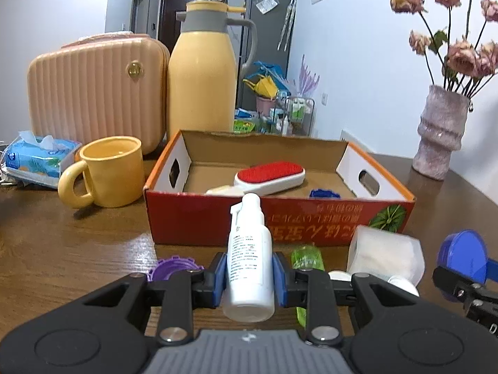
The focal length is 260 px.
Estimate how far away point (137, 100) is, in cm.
41.8
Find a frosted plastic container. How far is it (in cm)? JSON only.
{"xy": [381, 253], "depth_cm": 24.4}
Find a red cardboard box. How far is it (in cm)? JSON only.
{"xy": [196, 162], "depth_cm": 47.1}
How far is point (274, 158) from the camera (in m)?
0.481
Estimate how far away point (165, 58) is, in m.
0.429
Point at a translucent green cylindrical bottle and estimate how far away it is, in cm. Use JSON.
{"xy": [306, 256], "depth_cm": 24.7}
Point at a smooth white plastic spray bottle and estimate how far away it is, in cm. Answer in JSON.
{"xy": [248, 300], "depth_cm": 11.4}
